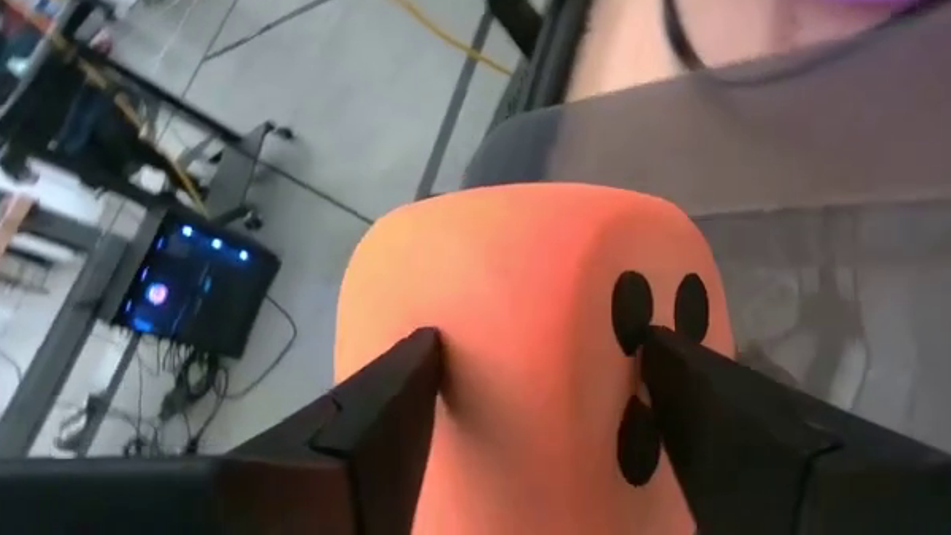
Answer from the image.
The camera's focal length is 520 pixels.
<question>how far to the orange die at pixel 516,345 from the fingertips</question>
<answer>About 0.8 in.</answer>
